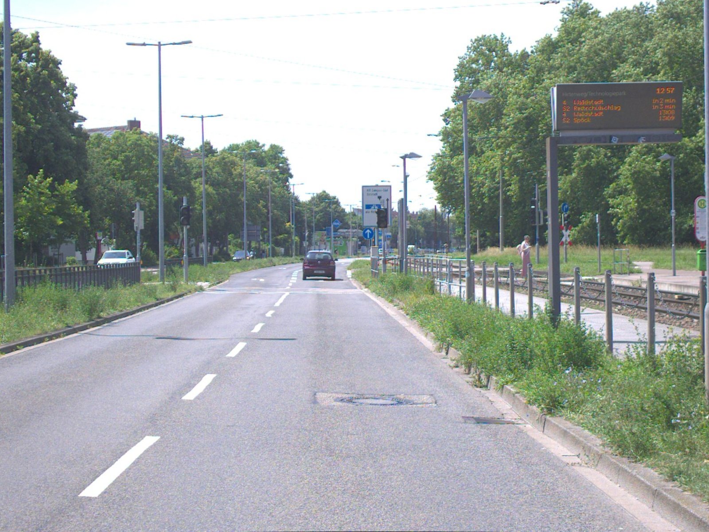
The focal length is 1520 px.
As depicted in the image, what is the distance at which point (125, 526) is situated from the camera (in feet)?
27.9

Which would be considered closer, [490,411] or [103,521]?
[103,521]

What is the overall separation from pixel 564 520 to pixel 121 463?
3.62 meters

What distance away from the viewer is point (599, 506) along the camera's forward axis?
359 inches

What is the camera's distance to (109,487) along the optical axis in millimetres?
9767

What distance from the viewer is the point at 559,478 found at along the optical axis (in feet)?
33.9

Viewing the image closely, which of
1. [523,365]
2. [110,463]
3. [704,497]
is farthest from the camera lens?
[523,365]

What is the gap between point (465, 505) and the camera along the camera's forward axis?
9.23 meters

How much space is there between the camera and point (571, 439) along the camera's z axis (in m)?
12.0

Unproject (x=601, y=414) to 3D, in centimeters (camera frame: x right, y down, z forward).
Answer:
(205, 122, 1256)

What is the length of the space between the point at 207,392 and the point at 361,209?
61120 millimetres

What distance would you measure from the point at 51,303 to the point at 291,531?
21.5m

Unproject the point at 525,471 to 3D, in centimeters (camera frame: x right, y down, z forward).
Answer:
(119, 143, 1063)

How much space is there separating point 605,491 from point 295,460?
251cm

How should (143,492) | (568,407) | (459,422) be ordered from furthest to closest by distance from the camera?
(459,422) > (568,407) > (143,492)

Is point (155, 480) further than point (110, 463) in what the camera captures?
No

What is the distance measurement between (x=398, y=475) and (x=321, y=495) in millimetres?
1168

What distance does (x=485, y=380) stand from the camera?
16.8m

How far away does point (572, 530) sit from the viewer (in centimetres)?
832

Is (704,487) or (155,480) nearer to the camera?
(704,487)

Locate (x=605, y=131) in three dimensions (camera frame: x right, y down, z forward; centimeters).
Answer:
(325, -173, 1959)

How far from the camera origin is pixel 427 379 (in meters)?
18.5

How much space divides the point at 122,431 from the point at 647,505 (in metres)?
5.39
